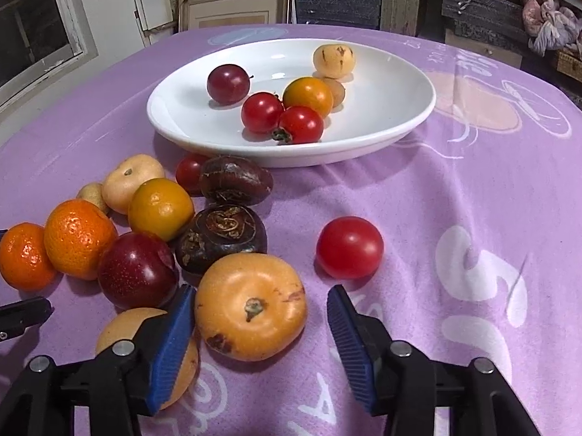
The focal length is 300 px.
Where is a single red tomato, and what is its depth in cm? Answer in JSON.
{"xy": [349, 247], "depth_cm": 12.6}
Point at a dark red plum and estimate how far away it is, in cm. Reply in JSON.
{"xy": [227, 83], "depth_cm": 24.2}
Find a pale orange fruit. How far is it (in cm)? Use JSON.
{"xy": [250, 307], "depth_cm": 10.4}
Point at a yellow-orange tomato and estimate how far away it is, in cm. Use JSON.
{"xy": [308, 95], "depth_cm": 19.9}
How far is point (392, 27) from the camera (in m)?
0.98
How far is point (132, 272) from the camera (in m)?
0.12
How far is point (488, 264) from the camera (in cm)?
12.9
